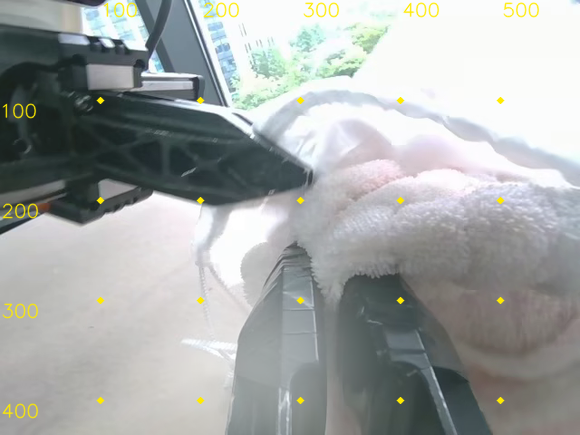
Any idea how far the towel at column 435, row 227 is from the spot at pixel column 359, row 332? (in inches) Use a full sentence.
The 3D distance between the towel at column 435, row 227 and the spot at pixel column 359, row 332 comes to 1 inch.
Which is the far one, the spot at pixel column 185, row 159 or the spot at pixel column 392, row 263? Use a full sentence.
Of the pair the spot at pixel column 185, row 159 and the spot at pixel column 392, row 263, the one farther out is the spot at pixel column 185, row 159.
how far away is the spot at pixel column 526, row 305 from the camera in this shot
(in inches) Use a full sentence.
The estimated depth of the spot at pixel column 526, row 305 from the camera is 3 inches.
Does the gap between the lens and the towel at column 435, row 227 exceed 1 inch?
yes
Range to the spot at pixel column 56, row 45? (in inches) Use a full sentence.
In this image, the depth of the spot at pixel column 56, row 45 is roughly 4 inches.
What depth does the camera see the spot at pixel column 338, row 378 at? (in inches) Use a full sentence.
The spot at pixel column 338, row 378 appears at a camera distance of 3 inches.
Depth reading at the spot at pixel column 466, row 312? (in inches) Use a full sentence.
Along the camera's viewing axis, the spot at pixel column 466, row 312 is 3 inches out.
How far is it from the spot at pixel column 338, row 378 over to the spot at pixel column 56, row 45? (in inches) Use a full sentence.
A string stretched from the spot at pixel column 338, row 378 to the spot at pixel column 56, row 45 would measure 4 inches.
